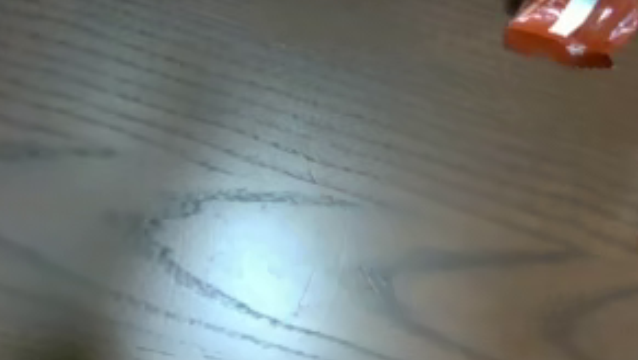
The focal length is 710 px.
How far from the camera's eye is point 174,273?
335 millimetres

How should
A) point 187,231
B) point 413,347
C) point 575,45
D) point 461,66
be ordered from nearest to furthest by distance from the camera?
point 575,45 → point 461,66 → point 187,231 → point 413,347

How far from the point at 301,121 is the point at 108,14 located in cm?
8.7

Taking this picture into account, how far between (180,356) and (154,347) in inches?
0.52

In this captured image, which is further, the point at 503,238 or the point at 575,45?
the point at 503,238

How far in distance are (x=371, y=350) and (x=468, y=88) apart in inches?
5.54

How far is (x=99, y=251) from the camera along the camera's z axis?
330mm

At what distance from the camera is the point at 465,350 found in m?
0.36

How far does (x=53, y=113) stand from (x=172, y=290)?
3.77 inches

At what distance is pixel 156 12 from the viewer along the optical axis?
28.6cm

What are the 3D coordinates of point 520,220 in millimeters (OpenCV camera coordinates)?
(95, 19, 327)

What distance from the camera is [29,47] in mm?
291

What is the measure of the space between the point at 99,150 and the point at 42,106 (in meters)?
0.03

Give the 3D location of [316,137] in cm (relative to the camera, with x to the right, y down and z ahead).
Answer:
(0.0, -1.9, 30.9)

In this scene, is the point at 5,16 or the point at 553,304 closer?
the point at 5,16

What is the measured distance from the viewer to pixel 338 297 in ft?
1.12

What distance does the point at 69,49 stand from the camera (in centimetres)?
29.2

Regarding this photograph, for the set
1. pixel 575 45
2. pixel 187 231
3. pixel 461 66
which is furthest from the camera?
pixel 187 231

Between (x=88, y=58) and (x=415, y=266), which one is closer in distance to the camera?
(x=88, y=58)

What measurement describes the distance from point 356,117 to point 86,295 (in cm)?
14.9

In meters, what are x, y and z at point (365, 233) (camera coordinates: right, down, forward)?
(0.022, 0.025, 0.329)

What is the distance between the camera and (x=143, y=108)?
302 millimetres

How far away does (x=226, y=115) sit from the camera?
0.998 feet
